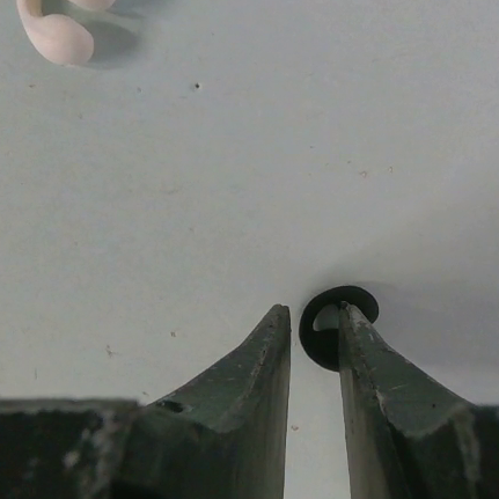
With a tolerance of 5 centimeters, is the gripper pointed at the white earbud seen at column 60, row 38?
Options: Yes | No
No

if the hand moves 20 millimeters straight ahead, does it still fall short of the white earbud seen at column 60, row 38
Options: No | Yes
Yes

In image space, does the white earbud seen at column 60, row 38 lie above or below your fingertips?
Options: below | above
above

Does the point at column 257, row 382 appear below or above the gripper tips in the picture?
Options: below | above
below

